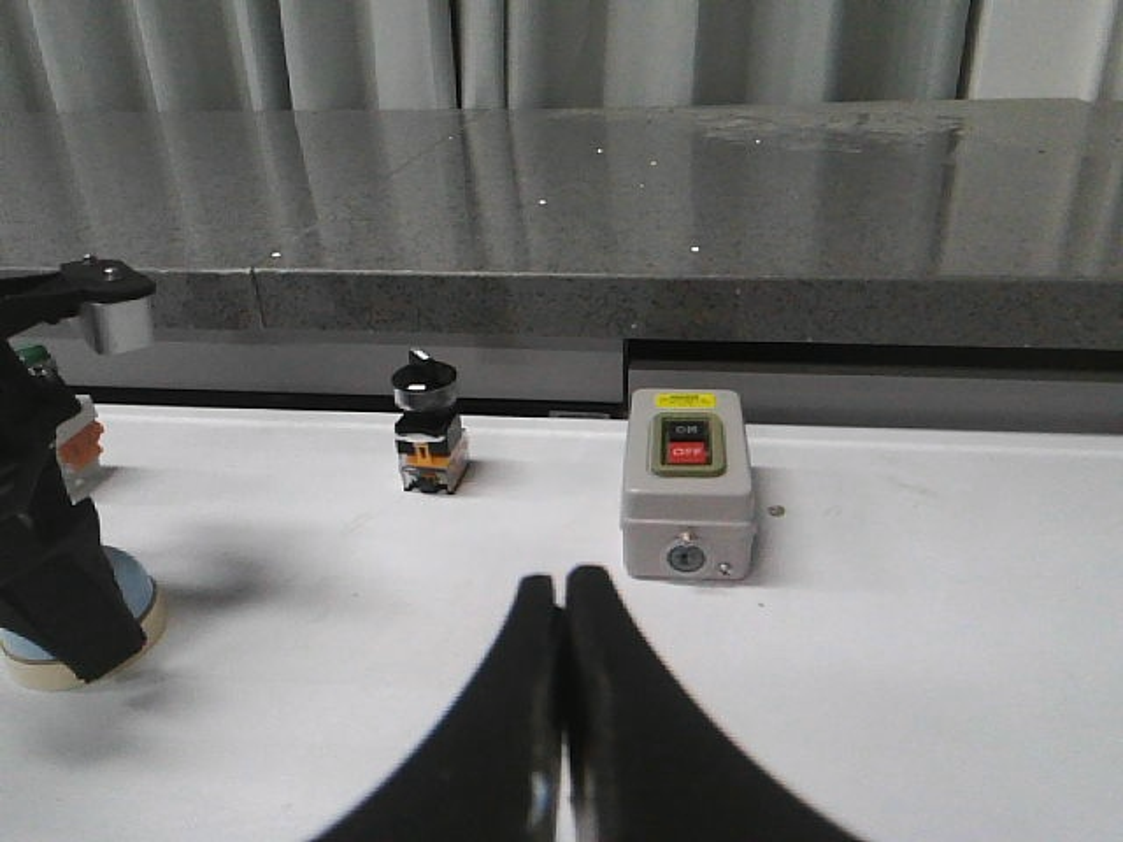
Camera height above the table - 260 millimetres
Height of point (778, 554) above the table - 0 millimetres
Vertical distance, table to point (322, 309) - 73 millimetres
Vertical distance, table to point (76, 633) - 50 millimetres
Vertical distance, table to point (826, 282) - 93 millimetres
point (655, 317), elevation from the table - 71 millimetres
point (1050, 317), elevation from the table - 76 millimetres
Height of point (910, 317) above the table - 74 millimetres
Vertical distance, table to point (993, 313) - 78 millimetres
